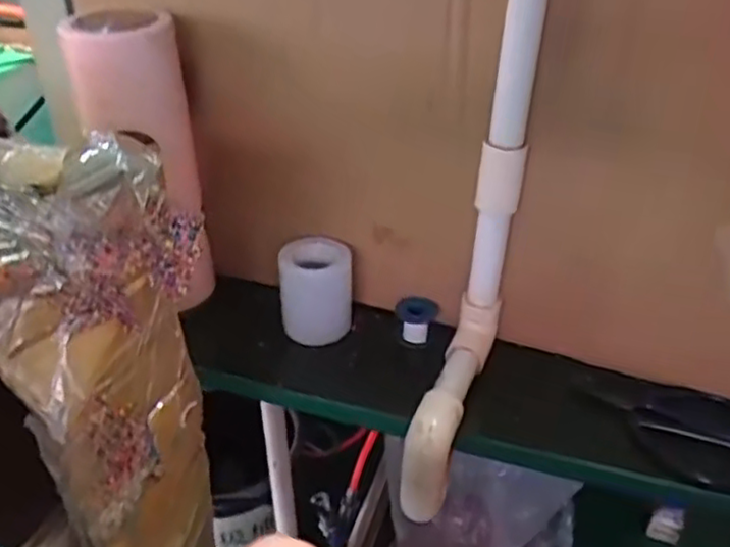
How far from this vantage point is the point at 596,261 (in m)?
0.44

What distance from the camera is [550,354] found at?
499mm

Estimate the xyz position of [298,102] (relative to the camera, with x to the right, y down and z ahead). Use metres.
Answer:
(-0.044, -0.113, 0.469)

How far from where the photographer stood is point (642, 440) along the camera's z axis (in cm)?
43.4

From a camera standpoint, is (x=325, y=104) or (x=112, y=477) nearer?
(x=112, y=477)

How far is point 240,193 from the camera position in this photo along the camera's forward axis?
1.670 feet

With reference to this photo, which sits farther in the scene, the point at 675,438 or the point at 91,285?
the point at 675,438

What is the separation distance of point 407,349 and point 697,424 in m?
0.20

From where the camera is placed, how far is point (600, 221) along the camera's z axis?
0.42 meters

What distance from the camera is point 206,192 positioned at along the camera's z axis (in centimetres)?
51.3

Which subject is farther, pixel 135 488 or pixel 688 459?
pixel 688 459

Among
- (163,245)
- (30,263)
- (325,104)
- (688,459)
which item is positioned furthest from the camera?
(325,104)

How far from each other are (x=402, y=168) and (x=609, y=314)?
0.538ft

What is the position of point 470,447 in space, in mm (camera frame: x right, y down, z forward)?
(66, 108, 441)

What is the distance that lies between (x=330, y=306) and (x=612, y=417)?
7.75 inches

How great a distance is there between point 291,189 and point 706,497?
1.064 ft

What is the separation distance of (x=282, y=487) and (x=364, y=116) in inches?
14.50

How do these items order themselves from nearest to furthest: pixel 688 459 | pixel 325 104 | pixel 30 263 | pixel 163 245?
pixel 30 263 → pixel 163 245 → pixel 688 459 → pixel 325 104

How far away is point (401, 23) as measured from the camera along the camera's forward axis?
427 millimetres

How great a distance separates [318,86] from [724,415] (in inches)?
13.11

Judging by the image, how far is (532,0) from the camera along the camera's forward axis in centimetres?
36.1

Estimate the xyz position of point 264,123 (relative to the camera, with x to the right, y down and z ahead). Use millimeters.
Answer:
(-68, -101, 481)

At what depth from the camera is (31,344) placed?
29.0 centimetres
